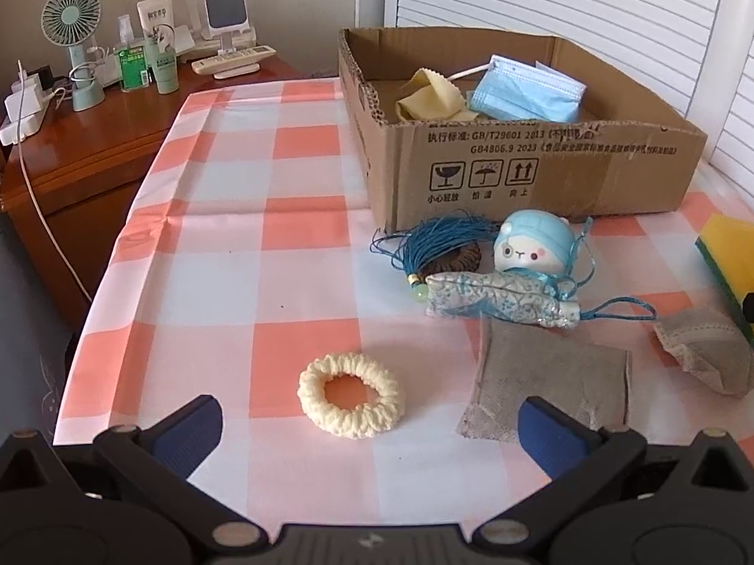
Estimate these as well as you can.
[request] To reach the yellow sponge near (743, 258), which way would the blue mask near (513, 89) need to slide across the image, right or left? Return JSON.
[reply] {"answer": "right"}
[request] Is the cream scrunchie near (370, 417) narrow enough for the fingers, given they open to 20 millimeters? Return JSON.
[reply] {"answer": false}
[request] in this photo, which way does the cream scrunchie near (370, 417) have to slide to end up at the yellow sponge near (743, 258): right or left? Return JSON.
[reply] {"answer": "right"}
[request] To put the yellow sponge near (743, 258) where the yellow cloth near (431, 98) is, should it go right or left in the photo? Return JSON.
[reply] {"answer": "left"}
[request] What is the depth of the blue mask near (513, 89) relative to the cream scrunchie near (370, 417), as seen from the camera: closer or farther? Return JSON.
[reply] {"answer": "farther"}
